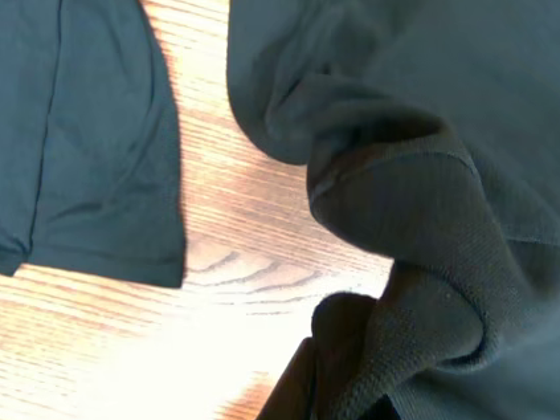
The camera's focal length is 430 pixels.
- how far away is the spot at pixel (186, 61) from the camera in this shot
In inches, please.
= 11.7
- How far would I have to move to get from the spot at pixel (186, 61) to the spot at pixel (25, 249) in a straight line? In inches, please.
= 6.8
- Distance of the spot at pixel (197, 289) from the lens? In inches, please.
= 12.9
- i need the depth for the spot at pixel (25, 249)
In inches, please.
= 12.8
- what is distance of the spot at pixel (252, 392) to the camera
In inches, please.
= 13.4
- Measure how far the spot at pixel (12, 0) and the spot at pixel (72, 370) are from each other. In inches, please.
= 10.3
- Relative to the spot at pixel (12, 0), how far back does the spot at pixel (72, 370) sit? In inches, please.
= 2.3
